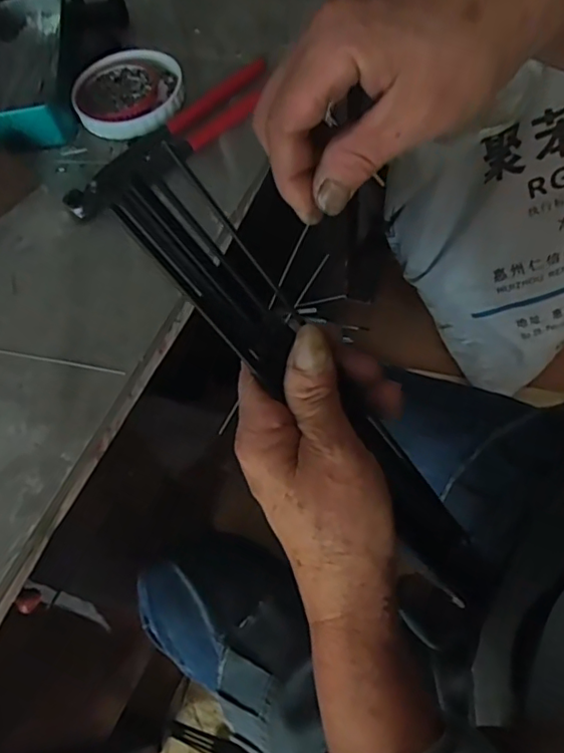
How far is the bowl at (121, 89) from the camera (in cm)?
47.9
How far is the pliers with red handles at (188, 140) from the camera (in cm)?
44.8
